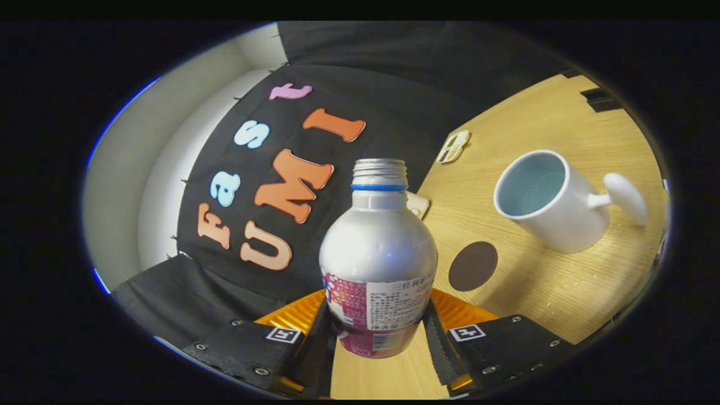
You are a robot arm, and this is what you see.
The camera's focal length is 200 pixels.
distance from camera to the bottle @ (377, 261):
8.2 centimetres
sensor-to-surface at (268, 131) distance:
80.9 centimetres
deeper of the surface at (439, 136) and the dark round coaster @ (473, 265):
the surface at (439, 136)
greater camera distance (the surface at (350, 262), the surface at (245, 156)):
the surface at (245, 156)
distance camera to the surface at (281, 76):
77.4 centimetres
depth to the surface at (213, 153):
82.4 centimetres
the surface at (385, 132) depth (from camera):
79.8 centimetres
